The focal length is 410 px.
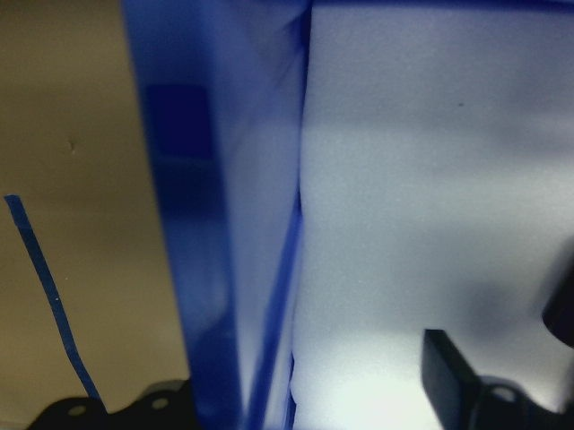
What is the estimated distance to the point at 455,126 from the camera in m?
0.17

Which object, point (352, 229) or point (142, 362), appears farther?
point (142, 362)

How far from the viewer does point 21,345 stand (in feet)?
1.00

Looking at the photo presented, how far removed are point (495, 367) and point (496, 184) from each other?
110mm

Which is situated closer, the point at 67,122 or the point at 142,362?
the point at 67,122

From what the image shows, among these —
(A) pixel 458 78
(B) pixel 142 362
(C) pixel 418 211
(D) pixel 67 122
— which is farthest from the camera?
(B) pixel 142 362

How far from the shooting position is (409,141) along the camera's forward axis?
17.3 cm

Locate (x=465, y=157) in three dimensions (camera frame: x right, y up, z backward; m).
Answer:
(0.073, 0.024, -0.173)

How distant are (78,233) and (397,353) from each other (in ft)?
0.65

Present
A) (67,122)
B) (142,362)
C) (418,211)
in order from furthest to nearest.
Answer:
(142,362) → (67,122) → (418,211)

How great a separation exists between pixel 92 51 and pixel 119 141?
44mm

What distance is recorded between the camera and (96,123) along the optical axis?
0.21 meters

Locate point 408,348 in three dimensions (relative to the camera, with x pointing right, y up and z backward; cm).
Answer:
(6.4, -7.2, -22.6)

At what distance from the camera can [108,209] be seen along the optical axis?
236 millimetres

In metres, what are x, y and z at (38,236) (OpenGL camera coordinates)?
(-0.154, -0.013, -0.253)

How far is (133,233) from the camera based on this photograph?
0.24m

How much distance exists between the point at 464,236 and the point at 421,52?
3.35 inches

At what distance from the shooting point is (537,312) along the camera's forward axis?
0.20 metres

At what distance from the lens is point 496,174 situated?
0.17 metres

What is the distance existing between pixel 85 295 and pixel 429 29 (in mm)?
251

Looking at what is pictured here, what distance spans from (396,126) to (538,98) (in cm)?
5.3

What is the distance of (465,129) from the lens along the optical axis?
0.17 m

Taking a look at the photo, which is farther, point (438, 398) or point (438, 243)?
point (438, 243)
